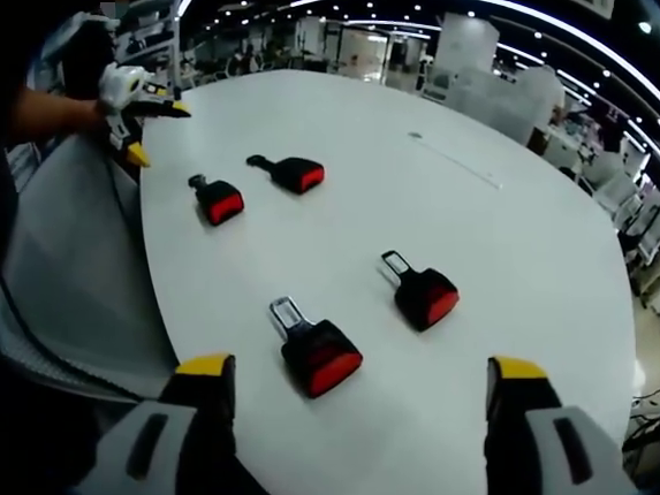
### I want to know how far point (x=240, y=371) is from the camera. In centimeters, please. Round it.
17 cm, roughly.

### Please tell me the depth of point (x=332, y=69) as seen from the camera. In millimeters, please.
Close to 4049 mm.

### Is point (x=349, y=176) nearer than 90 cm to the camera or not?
Yes

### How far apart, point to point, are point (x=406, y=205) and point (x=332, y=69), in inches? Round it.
Just about 204 in.

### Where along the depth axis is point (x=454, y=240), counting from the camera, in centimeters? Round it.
That's 29 cm.

